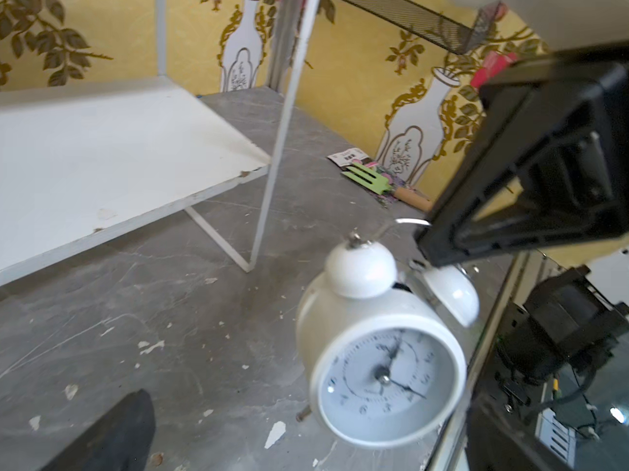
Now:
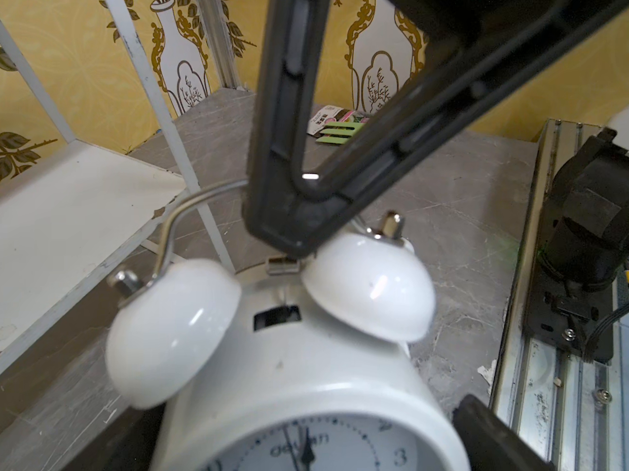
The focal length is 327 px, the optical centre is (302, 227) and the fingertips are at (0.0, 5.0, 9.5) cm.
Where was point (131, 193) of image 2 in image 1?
[220, 147]
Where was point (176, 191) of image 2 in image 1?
[260, 164]
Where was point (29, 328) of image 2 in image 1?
[128, 220]
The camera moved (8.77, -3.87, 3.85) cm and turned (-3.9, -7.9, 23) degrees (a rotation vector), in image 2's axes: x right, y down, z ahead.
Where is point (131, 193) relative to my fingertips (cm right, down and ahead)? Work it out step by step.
Match in image 1: (220, 147)
Lens distortion: small
With the camera's turn undone = (220, 147) rotated by (3.9, 7.9, -23) degrees = (236, 156)
Parallax in x = 236 − 131 = 105 px
Pixels from centre = 236 − 302 = -66 px
Depth = (focal length × move right − pixels from centre × move ahead) ÷ parallax = (327 × 8.77 − (-66) × 3.85) ÷ 105 = (2867.79 − (-254.1)) ÷ 105 = 3121.89 ÷ 105 = 29.7 cm
Right of the camera ≈ -15.5 cm
Down from the camera ≈ -2.9 cm
Offset = (right, down, depth) − fingertips = (-15.5, -2.9, 29.7) − (0.0, 5.0, 9.5) = (-15.5, -7.9, 20.2) cm
Between the fingers? no
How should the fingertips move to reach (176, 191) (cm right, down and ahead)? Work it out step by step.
Match in image 1: (260, 164)
Lens distortion: small
With the camera's turn undone = (260, 164) rotated by (3.9, 7.9, -23) degrees = (278, 155)
Parallax in x = 278 − 176 = 102 px
Pixels from centre = 278 − 302 = -24 px
Depth = (focal length × move right − pixels from centre × move ahead) ÷ parallax = (327 × 8.77 − (-24) × 3.85) ÷ 102 = (2867.79 − (-92.4)) ÷ 102 = 2960.19 ÷ 102 = 29.0 cm
Right of the camera ≈ -11.2 cm
Down from the camera ≈ -3.0 cm
Offset = (right, down, depth) − fingertips = (-11.2, -3.0, 29.0) − (0.0, 5.0, 9.5) = (-11.2, -8.0, 19.5) cm
Between the fingers? no
